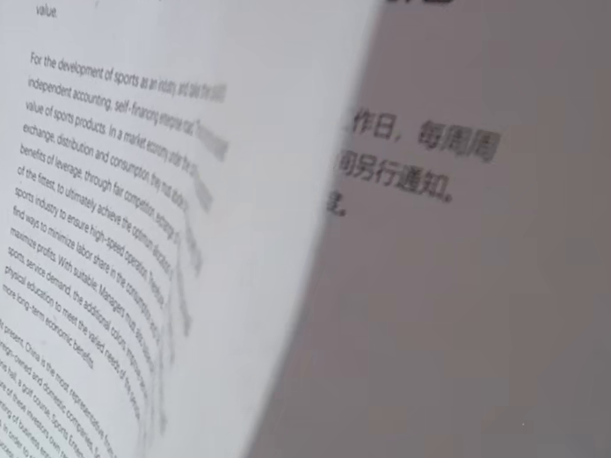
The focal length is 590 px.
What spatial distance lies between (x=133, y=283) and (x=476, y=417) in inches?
3.36

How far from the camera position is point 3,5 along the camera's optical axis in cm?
19.3

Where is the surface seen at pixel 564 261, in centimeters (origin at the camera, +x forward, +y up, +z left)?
(10.1, -0.5, -3.4)

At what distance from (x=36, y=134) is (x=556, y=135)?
0.457ft

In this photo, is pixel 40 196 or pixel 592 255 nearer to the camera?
pixel 592 255

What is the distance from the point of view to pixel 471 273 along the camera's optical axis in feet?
0.352

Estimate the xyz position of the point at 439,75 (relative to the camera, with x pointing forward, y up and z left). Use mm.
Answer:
(113, 22, -19)

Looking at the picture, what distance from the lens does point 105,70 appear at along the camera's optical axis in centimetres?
16.0

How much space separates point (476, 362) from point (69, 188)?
4.62 inches

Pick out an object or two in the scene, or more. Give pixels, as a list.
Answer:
- top sheet (166, 225)

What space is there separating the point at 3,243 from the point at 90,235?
0.163 feet

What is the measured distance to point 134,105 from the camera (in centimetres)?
15.3

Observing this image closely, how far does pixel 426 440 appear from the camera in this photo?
0.108 meters

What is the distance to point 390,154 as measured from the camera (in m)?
0.116

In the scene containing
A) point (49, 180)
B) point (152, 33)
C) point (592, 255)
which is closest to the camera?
point (592, 255)

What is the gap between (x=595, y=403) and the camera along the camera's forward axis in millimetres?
98

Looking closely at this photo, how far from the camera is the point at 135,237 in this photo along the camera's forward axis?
0.151 m

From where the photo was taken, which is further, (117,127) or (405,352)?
(117,127)
